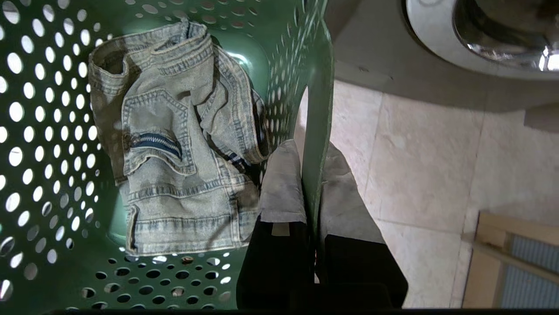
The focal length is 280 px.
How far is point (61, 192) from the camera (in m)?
0.231
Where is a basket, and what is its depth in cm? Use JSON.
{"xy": [55, 132], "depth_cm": 21.9}
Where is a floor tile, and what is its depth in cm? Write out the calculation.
Position in the image: (428, 132)
Endpoints: (372, 154), (472, 173)
Apparent span = sqrt((472 - 372)^2 + (173 - 154)^2) = 102 px
Physical span ≈ 34.4 cm
Depth = focal length * physical span / apparent span = 280 * 34.4 / 102 = 94.4 cm
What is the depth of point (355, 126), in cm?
87.4
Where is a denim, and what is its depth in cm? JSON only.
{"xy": [166, 80], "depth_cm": 28.8}
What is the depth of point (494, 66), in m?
0.496
